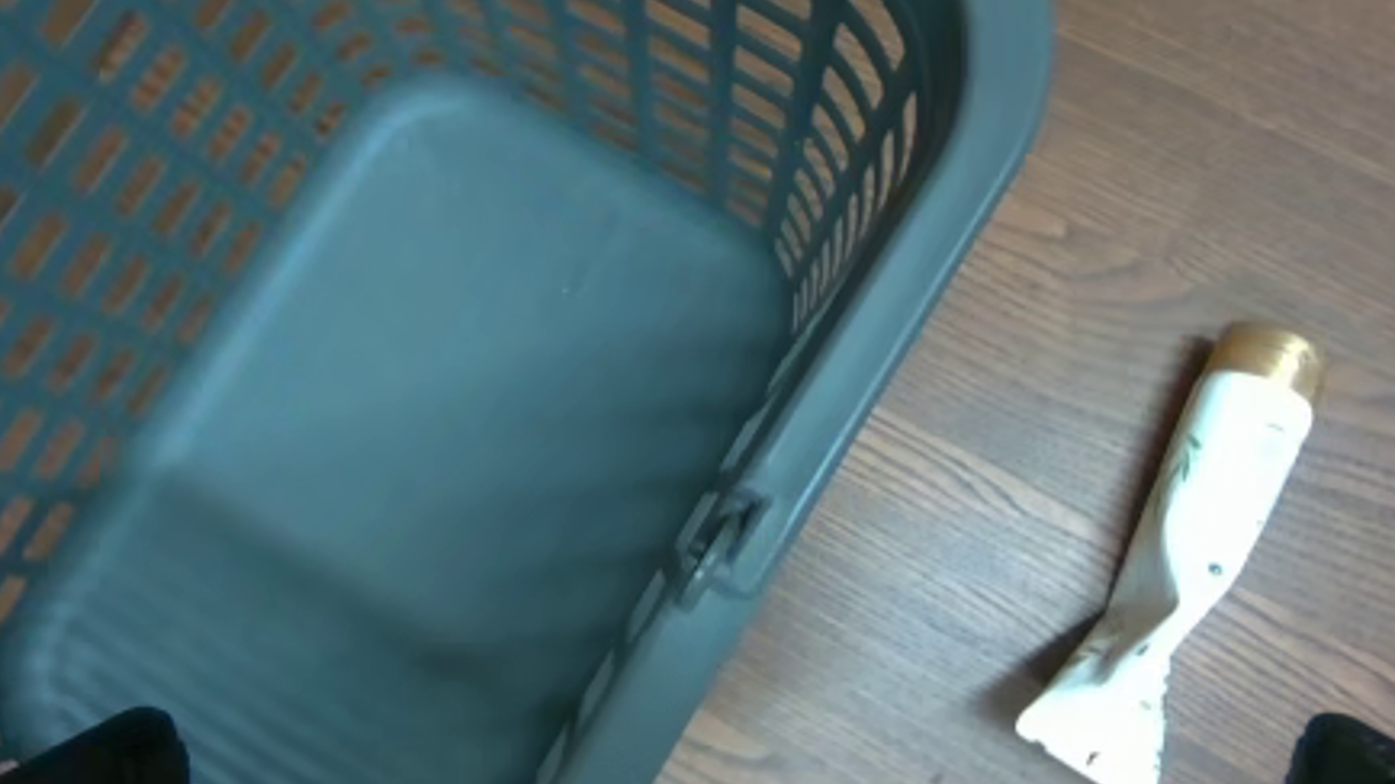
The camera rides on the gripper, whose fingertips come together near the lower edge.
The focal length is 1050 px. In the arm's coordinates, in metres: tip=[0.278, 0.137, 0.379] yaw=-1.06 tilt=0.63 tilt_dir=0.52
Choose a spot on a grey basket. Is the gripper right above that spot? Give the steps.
Grey basket: pixel (943, 114)
Going straight down, the gripper lands at: (721, 672)
Gap right in the image ~ 0.046 m
Gap up in the image ~ 0.116 m
Image right, in the arm's axes = (cos(yaw), sin(yaw)) = (cos(-1.06), sin(-1.06)) = (0.489, -0.872)
Image up, in the arm's axes = (-sin(yaw), cos(yaw)) = (0.872, 0.489)
Move = gap right * image right + gap up * image up = 0.046 * (0.489, -0.872) + 0.116 * (0.872, 0.489) = (0.124, 0.017) m
Goal = tip + move = (0.278, 0.137) + (0.124, 0.017) = (0.402, 0.154) m
Length of the move = sqrt(0.124**2 + 0.017**2) = 0.125 m
Lined up (within 0.02 m)? 0.125 >= 0.02, so no
